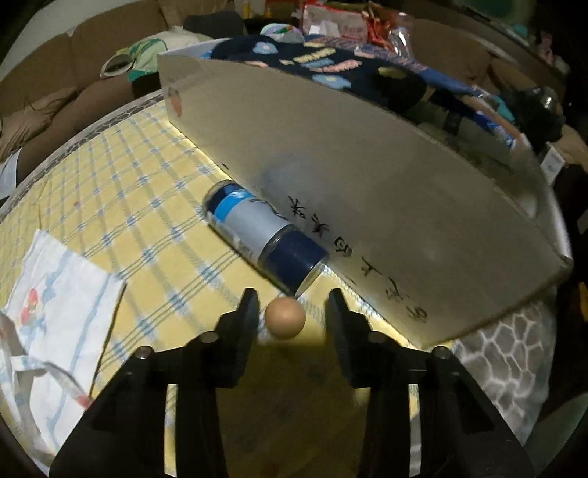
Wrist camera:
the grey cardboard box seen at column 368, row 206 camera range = 9 cm
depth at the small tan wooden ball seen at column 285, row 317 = 12 cm
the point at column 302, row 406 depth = 10 cm
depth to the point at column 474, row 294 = 7 cm
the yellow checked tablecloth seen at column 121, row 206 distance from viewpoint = 17 cm
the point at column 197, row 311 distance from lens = 13 cm
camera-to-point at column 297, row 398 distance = 10 cm
